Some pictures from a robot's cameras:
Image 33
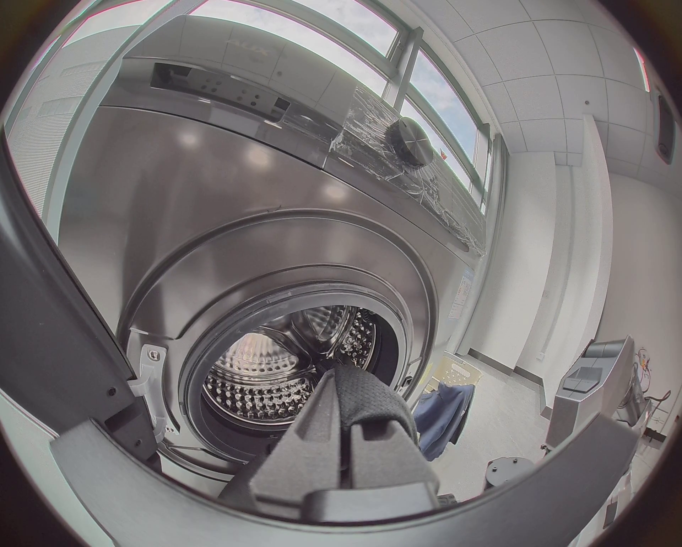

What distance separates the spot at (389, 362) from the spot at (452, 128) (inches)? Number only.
83.8

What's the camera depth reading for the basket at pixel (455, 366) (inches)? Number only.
32.8

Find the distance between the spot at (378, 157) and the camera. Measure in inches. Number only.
6.5

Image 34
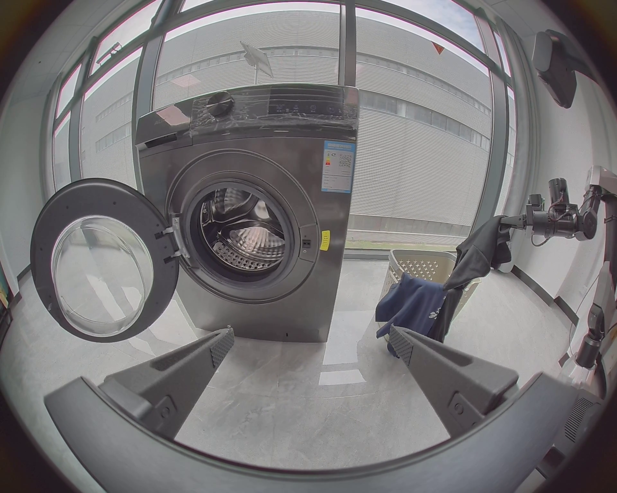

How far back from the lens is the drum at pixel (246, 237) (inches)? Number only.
25.7

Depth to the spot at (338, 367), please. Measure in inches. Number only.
22.0

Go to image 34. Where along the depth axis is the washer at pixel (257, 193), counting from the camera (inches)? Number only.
14.7

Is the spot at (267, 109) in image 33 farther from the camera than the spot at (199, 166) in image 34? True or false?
False

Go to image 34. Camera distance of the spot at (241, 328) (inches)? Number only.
24.1

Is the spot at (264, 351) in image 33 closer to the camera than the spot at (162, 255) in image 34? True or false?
False

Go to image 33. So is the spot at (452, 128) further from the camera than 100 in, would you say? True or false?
False

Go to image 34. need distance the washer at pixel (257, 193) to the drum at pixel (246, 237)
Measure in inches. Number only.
12.6

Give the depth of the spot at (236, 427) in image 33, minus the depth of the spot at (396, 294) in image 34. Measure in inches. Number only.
-12.7

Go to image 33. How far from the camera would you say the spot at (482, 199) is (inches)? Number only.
70.9

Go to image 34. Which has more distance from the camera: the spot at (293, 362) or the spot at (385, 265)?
spot at (385, 265)

